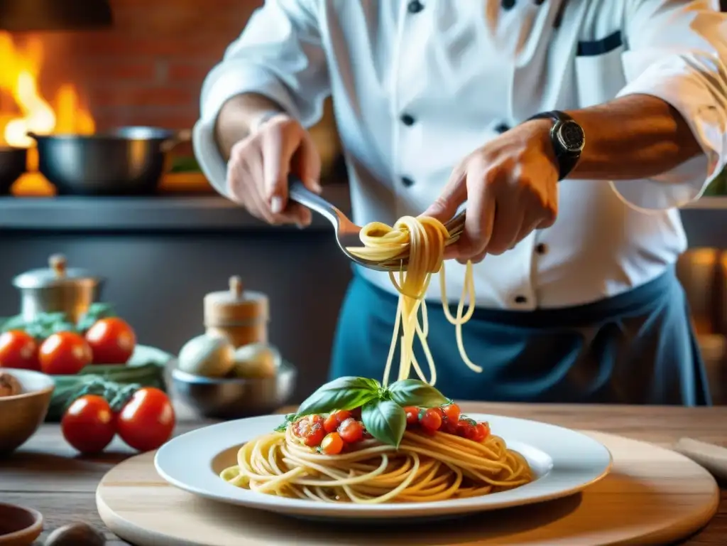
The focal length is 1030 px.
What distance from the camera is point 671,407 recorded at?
1550mm

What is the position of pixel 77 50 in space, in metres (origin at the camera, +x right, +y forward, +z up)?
(-1.00, 3.60, 0.77)

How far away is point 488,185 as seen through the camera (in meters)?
1.16

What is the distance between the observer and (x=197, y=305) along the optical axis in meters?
3.20

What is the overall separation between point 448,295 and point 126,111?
218cm

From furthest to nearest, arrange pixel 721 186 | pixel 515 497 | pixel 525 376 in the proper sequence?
pixel 721 186
pixel 525 376
pixel 515 497

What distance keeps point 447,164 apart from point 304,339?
154 centimetres

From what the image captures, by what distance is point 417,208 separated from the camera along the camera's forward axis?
1.81m

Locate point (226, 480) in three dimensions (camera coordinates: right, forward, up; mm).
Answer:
(-147, 1108, -223)

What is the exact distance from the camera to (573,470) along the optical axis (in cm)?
104

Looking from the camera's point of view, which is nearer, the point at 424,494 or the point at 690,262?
the point at 424,494

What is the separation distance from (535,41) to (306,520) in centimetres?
95

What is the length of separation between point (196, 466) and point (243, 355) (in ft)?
1.36

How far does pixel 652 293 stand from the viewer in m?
1.77

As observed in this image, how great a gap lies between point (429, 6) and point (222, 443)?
841 mm

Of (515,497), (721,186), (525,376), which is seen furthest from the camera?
(721,186)

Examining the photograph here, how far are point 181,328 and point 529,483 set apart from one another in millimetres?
2299

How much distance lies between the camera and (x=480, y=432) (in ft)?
3.68

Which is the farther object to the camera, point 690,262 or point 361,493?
point 690,262

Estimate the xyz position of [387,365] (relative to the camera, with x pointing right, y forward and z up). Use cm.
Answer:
(3, 124, -11)

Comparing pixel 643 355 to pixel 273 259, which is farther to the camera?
pixel 273 259

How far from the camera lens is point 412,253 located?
118 cm

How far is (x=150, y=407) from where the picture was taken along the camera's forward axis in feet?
4.28
